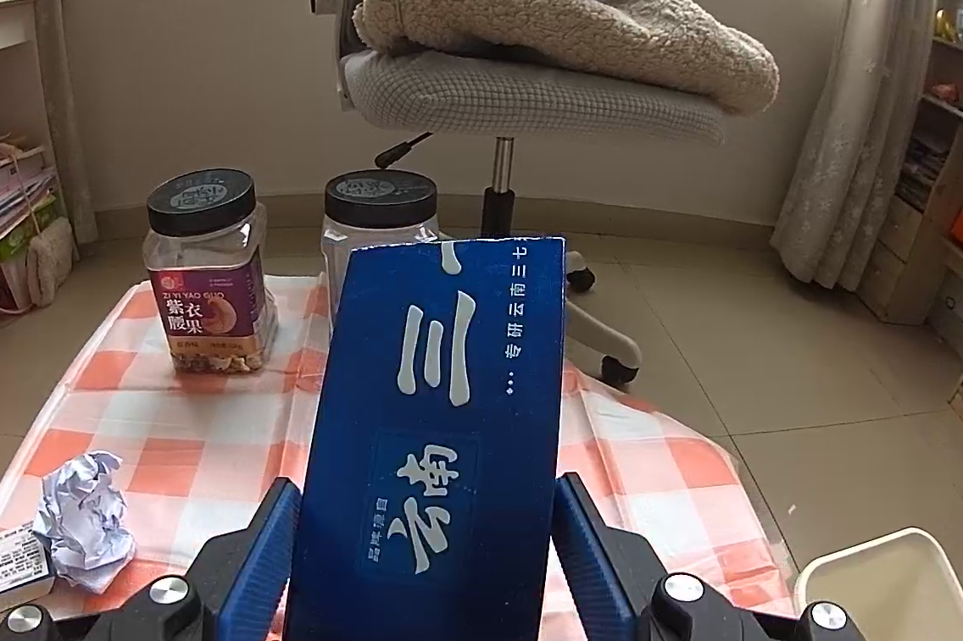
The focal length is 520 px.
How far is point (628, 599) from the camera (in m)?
0.073
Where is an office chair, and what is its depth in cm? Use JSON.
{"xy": [523, 87], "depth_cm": 44.8}
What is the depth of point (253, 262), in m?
0.408
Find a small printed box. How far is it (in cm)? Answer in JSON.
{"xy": [2, 574], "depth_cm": 24.8}
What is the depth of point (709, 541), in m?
0.330
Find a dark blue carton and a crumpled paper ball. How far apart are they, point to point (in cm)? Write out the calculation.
Dark blue carton: at (430, 443), depth ≈ 11.1 cm
Crumpled paper ball: at (86, 519), depth ≈ 26.5 cm
Difference across the image ≈ 22.8 cm
Depth difference = 26.5 - 11.1 = 15.4 cm
Straight-line distance = sqrt(difference across the image^2 + depth difference^2) = sqrt(22.8^2 + 15.4^2) = 27.5 cm
